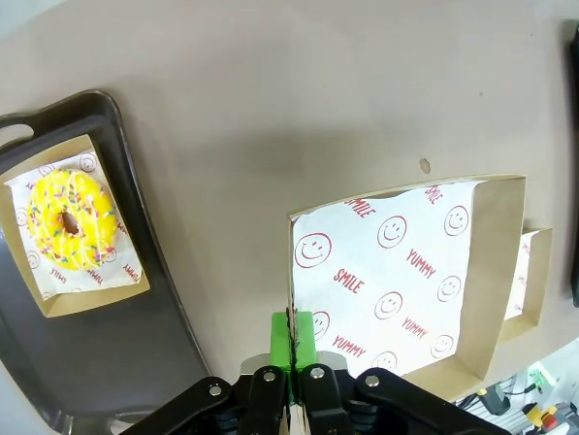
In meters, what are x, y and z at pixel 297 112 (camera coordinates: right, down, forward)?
(0.007, -0.090, 0.291)

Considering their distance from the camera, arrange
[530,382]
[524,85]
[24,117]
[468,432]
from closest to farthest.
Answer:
[468,432], [24,117], [524,85], [530,382]

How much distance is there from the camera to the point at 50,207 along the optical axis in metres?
0.251

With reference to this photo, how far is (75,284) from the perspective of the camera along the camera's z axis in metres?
0.304

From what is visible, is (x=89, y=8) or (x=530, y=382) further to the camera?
(x=530, y=382)

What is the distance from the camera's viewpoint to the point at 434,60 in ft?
0.938

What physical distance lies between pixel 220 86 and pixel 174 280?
185 millimetres

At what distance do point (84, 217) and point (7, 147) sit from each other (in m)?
0.133

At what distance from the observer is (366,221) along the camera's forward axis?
16.3 cm

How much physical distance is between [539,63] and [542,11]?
0.069m

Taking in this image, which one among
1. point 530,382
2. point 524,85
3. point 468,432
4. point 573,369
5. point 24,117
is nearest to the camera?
point 468,432

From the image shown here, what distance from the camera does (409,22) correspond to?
0.274 meters

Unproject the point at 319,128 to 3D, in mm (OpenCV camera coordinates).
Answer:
(26, -77, 297)

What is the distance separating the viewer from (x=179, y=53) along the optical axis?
266 mm

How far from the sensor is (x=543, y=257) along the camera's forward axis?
348mm

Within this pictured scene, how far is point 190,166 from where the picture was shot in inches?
11.64

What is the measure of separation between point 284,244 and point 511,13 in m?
0.345

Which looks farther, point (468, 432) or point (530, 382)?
point (530, 382)

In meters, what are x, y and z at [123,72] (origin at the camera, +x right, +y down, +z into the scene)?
(-0.144, -0.127, 0.265)

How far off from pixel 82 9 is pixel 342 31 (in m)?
0.239

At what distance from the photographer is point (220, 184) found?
30.3 cm

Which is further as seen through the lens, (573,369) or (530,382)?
(530,382)

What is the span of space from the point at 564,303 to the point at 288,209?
43.9 centimetres
